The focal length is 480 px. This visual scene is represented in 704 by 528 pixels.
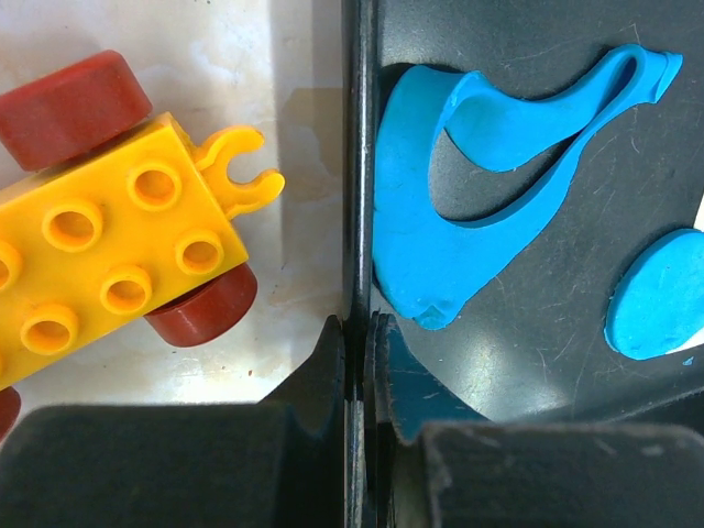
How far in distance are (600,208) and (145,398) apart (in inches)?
6.53

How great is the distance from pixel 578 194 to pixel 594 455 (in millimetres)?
151

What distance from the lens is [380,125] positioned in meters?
0.123

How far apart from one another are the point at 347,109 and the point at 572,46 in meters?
0.077

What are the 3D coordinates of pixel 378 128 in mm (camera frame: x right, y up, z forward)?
(7, 35, 123)

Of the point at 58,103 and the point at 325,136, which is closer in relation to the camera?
the point at 58,103

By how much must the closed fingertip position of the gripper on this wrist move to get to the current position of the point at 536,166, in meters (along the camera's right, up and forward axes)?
(0.055, 0.051, 0.002)

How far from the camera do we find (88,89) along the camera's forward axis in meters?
0.084

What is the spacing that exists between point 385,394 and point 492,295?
91 mm

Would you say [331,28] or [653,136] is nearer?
[331,28]

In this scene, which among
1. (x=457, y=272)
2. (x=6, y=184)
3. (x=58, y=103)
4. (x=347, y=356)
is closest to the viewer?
(x=58, y=103)

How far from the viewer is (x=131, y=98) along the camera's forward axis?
0.089m

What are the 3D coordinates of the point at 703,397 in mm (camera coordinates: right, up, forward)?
(192, -73, 251)

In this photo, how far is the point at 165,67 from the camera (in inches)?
4.19

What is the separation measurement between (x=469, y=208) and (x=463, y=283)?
2.6 cm

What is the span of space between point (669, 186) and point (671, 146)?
1.6cm

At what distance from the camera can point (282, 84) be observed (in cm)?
11.6

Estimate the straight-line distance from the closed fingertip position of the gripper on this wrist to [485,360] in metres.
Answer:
0.063

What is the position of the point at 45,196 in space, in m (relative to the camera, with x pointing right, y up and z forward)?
(-0.054, 0.012, 0.085)

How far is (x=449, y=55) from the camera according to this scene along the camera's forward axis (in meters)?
0.126

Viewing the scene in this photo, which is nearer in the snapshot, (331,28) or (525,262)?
(331,28)

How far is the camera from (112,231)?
9.0cm

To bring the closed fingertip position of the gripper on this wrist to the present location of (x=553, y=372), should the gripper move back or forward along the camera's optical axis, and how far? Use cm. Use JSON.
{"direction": "forward", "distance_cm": 5.3}

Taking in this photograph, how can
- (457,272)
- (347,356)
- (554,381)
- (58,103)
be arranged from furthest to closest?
(554,381), (457,272), (347,356), (58,103)

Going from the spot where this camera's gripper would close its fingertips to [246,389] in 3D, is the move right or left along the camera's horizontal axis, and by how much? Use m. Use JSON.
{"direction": "left", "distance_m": 0.038}

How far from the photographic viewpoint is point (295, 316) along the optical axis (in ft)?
0.483

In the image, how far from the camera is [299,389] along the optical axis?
0.090 m
